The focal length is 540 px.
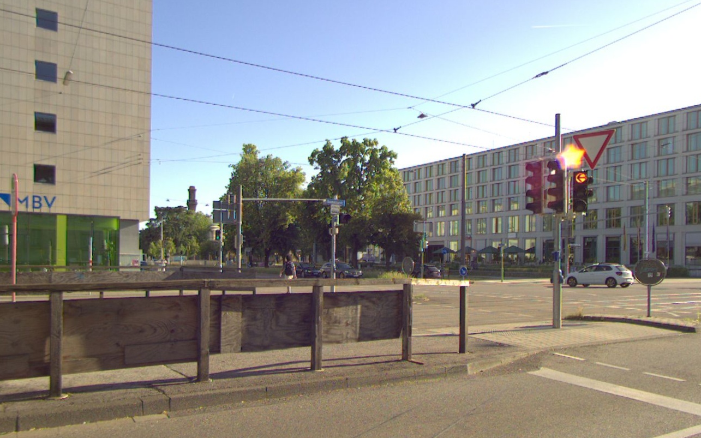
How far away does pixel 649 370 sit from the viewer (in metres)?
7.36

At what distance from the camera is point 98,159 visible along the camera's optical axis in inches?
1443

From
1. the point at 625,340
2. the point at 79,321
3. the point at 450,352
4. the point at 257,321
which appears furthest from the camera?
the point at 625,340

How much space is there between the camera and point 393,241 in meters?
60.4

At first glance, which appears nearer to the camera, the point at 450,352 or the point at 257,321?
the point at 257,321

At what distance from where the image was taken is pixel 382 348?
25.8ft

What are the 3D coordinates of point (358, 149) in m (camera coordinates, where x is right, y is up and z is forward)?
(0.88, 8.28, 67.67)

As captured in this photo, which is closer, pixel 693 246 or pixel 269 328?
pixel 269 328

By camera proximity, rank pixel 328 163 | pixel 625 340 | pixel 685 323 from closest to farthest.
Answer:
pixel 625 340, pixel 685 323, pixel 328 163

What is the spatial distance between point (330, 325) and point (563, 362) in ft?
11.0

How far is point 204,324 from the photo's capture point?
564 cm

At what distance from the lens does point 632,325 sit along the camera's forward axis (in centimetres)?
1149

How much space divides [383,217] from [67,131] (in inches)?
1376

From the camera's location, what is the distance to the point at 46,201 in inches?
1224

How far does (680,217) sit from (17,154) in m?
82.1

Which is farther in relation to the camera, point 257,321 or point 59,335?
point 257,321

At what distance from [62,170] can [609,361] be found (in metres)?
36.3

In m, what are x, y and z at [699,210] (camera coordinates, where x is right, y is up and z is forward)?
(47.72, 0.93, 77.59)

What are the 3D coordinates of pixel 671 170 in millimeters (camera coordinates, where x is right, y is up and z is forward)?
(45655, 6498, 80808)

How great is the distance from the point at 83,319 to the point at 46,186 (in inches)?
1365

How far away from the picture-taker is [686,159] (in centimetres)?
7970

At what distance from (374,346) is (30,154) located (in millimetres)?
34412

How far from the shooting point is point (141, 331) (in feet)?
17.2
